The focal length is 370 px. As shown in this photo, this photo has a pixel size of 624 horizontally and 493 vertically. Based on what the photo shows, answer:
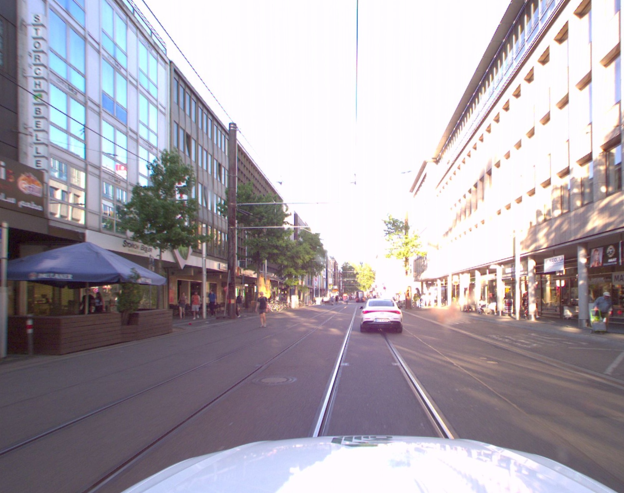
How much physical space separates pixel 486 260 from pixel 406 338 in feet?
57.6

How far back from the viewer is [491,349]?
34.1ft

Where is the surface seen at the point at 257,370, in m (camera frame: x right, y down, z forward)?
(-1.15, 2.69, 8.07)

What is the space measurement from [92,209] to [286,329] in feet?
36.6

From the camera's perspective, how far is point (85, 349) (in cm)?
1135

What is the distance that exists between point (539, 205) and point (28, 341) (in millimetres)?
22130

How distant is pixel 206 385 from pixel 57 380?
2860 millimetres

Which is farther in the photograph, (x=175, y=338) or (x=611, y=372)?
(x=175, y=338)

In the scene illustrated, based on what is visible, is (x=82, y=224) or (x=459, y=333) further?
(x=82, y=224)

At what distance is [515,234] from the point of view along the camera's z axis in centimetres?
2238

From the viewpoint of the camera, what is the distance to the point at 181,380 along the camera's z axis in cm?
703

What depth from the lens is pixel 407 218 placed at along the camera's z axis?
141 ft

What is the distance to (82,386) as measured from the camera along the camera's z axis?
6.77 metres

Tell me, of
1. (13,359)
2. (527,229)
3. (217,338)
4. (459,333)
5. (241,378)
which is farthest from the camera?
(527,229)

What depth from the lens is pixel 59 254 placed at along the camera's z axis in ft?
44.9

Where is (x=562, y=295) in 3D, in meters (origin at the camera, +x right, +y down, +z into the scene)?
(16.44, 3.11, 22.38)

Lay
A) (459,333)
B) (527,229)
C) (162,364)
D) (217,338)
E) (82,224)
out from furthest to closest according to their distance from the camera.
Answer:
(527,229), (82,224), (459,333), (217,338), (162,364)

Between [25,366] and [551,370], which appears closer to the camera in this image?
[551,370]

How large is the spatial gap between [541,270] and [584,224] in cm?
811

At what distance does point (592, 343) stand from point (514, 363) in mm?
5163

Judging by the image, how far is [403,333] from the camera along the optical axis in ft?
49.5

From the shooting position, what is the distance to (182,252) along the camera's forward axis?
22602 millimetres

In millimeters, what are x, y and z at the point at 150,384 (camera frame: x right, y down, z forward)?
(-2818, 2443, 6761)
